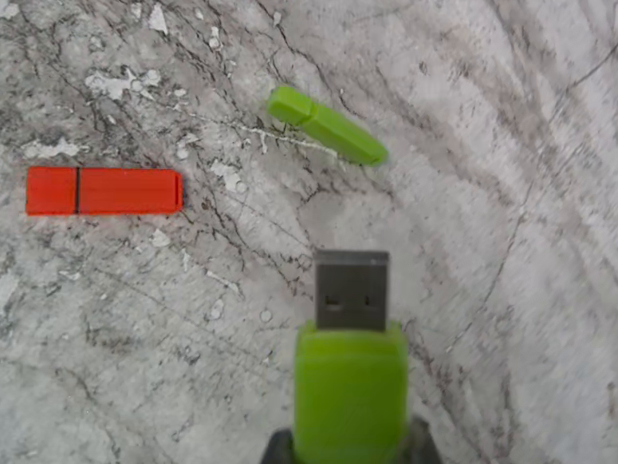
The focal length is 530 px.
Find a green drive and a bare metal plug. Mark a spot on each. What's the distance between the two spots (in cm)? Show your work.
Green drive: at (350, 414), depth ≈ 8.5 cm
Bare metal plug: at (353, 288), depth ≈ 8.9 cm
Difference in the image plane ≈ 1.8 cm
Depth difference = 8.9 - 8.5 = 0.4 cm
Distance = √(difference in the image plane² + depth difference²) = √(1.8² + 0.4²) = 1.8 cm
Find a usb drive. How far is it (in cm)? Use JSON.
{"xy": [127, 191], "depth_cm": 21.6}
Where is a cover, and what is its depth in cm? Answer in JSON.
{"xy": [52, 191], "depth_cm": 20.5}
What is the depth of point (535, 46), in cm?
37.7
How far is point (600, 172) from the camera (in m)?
0.383
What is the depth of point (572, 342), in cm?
33.1
